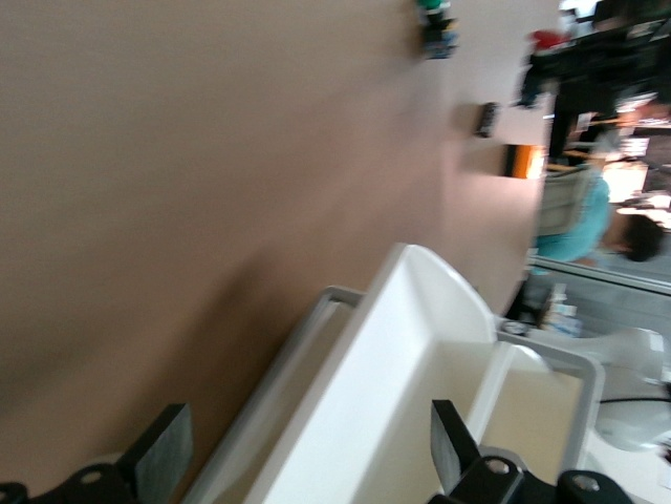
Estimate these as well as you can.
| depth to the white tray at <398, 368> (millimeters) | 353 |
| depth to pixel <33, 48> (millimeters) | 221 |
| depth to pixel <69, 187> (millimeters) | 248 |
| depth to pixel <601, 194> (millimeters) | 1669 |
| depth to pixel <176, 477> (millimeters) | 137 |
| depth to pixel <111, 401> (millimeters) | 299 |
